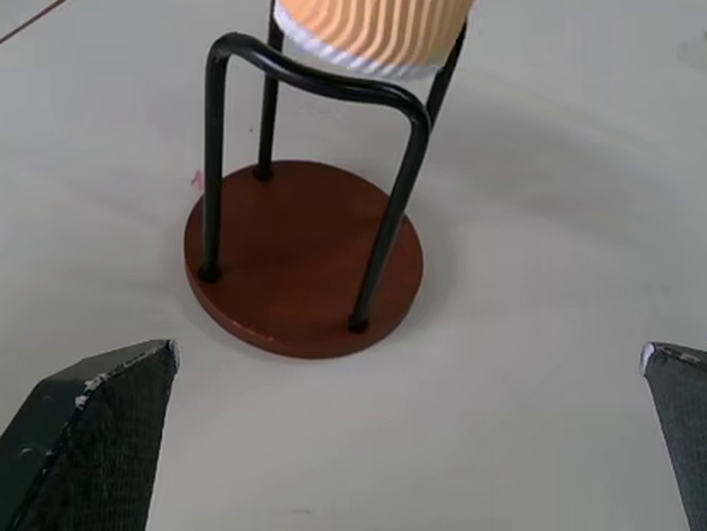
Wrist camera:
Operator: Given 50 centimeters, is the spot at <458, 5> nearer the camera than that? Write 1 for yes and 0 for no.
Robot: 1
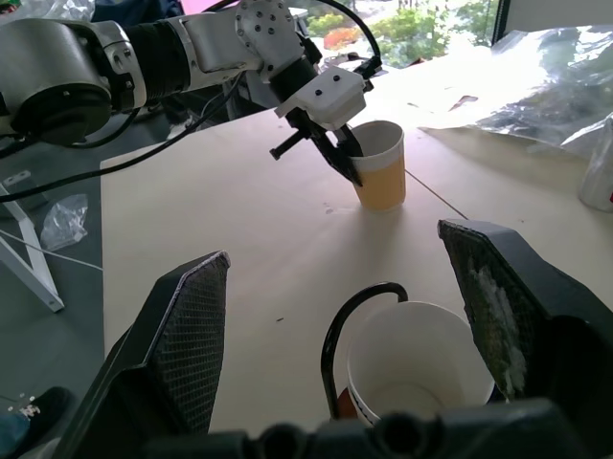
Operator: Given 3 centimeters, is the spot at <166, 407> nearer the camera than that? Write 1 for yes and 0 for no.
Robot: 0
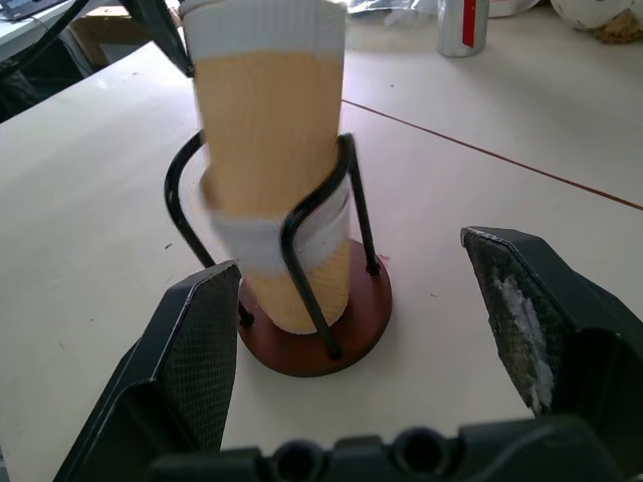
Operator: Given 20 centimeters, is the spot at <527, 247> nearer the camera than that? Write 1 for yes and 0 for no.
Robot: 1
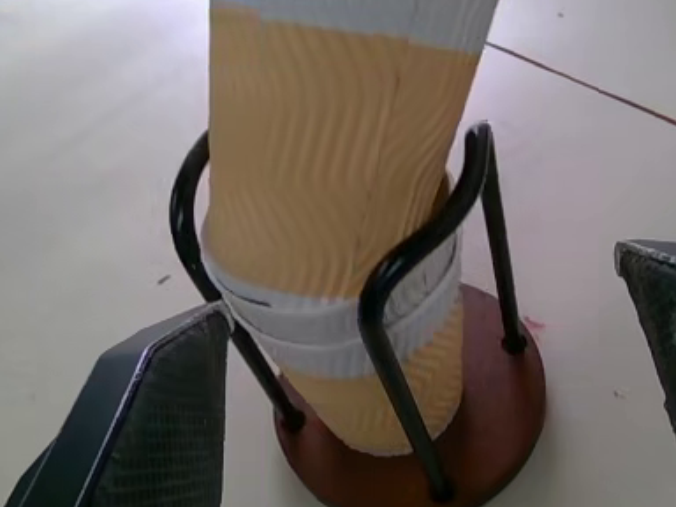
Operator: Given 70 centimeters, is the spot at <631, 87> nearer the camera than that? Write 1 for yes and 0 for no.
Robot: 1
